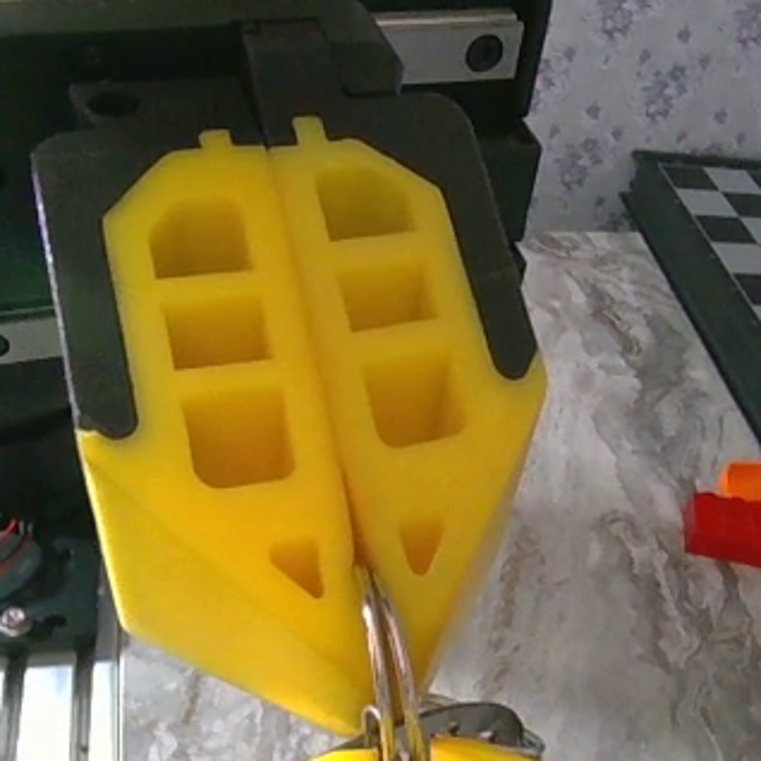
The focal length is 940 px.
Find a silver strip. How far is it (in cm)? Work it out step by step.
Location: (431, 41)
Edge pixels: (449, 10), (451, 82)
Size in pixels = √((451 − 449)² + (82 − 10)²) = 72 px
True size ≈ 1.0 cm
Depth = focal length × true size / size in pixels = 940 × 1.0 / 72 = 13.1 cm
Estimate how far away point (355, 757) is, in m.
0.087
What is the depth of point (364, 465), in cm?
9.7
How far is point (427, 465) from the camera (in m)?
0.098
